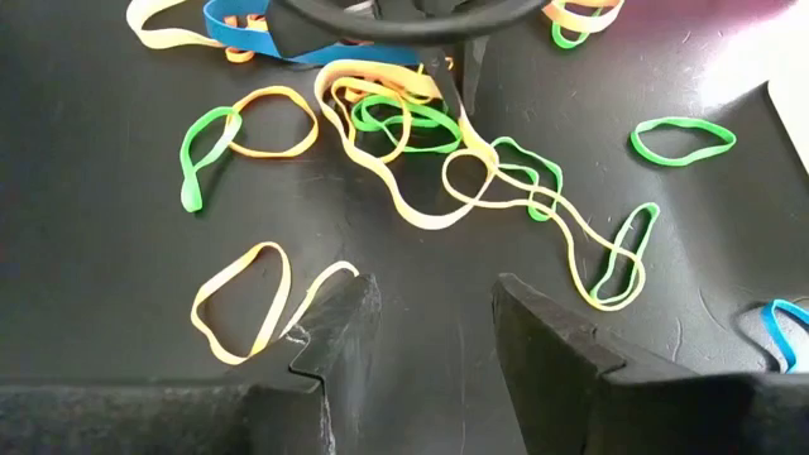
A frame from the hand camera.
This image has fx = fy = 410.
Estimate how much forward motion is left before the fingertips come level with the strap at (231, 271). 11.3 cm
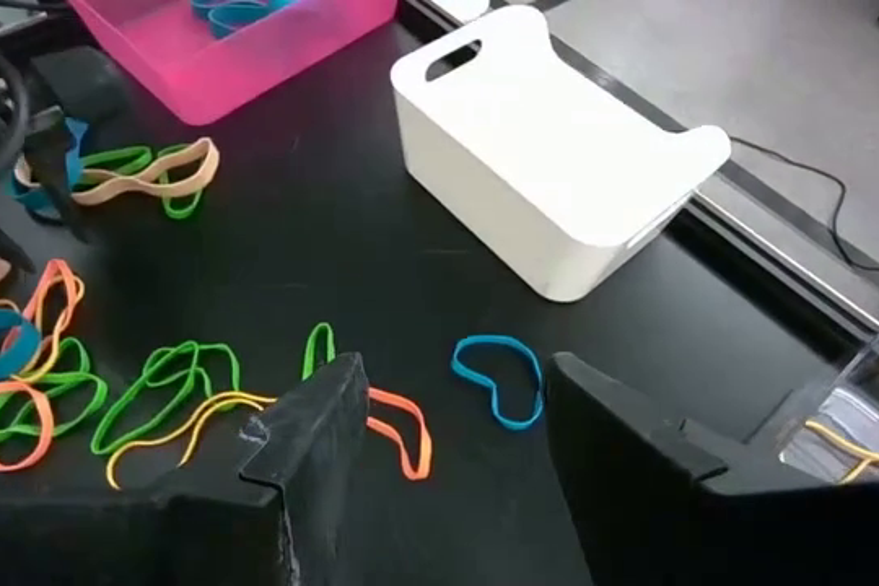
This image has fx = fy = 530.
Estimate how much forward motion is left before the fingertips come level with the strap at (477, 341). 20.9 cm
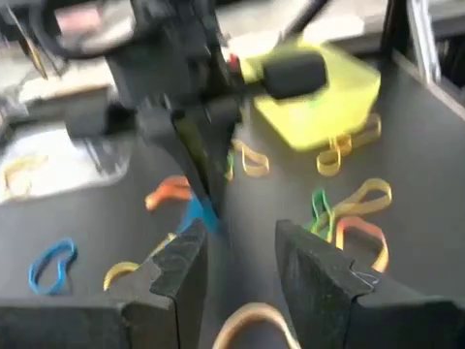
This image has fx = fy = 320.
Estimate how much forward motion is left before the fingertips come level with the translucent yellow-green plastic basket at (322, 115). 28.8 cm
